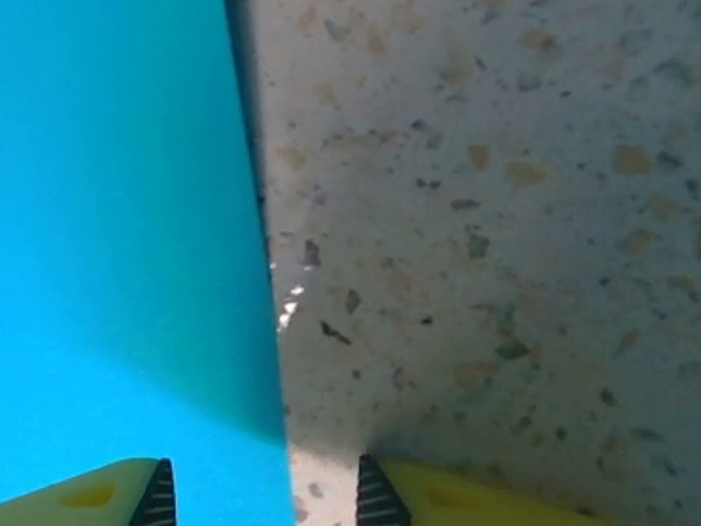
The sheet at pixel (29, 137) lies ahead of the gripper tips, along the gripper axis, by 3.3 cm.
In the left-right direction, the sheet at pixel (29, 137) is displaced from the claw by 3.4 cm to the left.
